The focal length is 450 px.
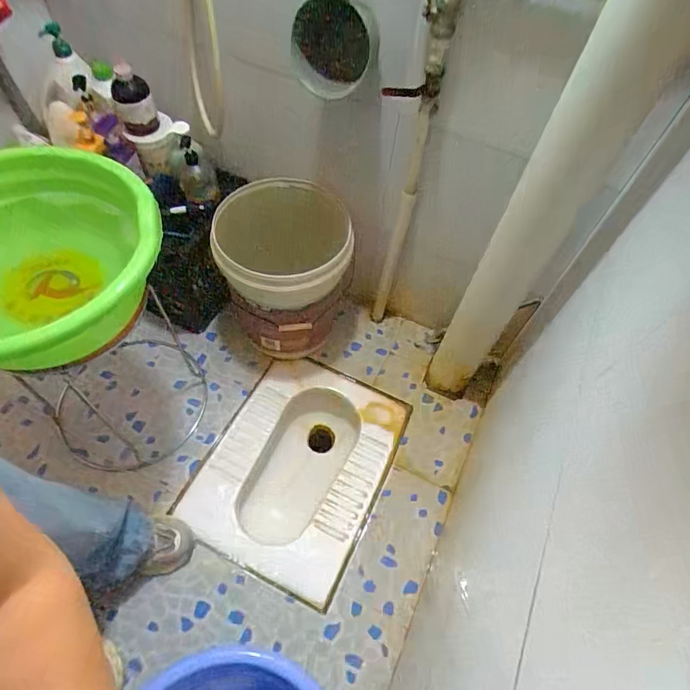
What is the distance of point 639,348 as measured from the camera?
2.775ft

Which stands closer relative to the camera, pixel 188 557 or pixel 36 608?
pixel 36 608

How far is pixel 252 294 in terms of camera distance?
3.136 ft

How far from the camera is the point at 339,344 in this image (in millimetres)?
1293

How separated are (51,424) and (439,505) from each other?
3.093ft

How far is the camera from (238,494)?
41.39 inches

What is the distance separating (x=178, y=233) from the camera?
3.874 ft

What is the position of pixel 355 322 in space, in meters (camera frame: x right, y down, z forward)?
(0.030, -0.066, 1.305)

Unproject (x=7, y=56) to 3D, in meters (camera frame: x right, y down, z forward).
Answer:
(-0.812, -0.694, 1.075)

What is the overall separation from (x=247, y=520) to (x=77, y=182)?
765 millimetres

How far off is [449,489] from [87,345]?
2.713 feet

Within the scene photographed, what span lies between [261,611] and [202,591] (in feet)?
0.43

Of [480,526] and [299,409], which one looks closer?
[480,526]

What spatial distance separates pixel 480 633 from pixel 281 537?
1.474ft

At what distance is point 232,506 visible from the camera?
1.04 meters

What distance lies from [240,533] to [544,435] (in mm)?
725

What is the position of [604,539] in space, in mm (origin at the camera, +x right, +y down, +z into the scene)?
(537, 403, 923)

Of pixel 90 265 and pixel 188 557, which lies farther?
pixel 188 557

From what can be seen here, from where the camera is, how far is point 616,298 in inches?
31.78

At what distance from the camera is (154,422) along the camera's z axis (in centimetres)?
113.2

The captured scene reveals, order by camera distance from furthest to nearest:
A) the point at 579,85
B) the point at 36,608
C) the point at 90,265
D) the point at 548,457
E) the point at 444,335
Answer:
the point at 444,335 > the point at 548,457 > the point at 90,265 > the point at 579,85 > the point at 36,608

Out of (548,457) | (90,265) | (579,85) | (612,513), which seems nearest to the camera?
(579,85)

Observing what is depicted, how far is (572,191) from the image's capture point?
0.75 m
